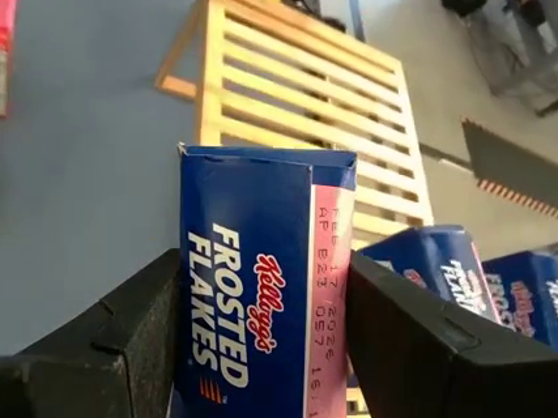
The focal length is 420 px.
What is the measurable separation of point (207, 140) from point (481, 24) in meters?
4.061

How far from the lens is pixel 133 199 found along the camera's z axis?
1.461 ft

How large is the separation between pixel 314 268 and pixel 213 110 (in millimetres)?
263

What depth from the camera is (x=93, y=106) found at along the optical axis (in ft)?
1.485

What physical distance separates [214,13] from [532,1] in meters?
3.878

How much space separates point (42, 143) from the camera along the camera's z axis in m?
0.406

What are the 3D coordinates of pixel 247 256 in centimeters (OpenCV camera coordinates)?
(-0.7, 1.0, 8.8)

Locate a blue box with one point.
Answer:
(264, 293)

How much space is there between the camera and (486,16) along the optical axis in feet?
12.215

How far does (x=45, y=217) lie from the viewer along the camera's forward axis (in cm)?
38.6

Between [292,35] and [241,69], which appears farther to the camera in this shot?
[292,35]

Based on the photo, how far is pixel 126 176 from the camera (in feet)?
1.472

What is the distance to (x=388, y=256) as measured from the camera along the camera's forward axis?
0.232m

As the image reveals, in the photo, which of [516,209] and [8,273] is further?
[516,209]

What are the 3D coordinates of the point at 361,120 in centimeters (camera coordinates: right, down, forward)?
(8.1, -8.9, 43.3)

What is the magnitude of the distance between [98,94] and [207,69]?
19.2 centimetres

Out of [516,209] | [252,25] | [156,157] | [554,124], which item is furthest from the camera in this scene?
[554,124]

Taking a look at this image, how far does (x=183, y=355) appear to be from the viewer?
0.091 meters
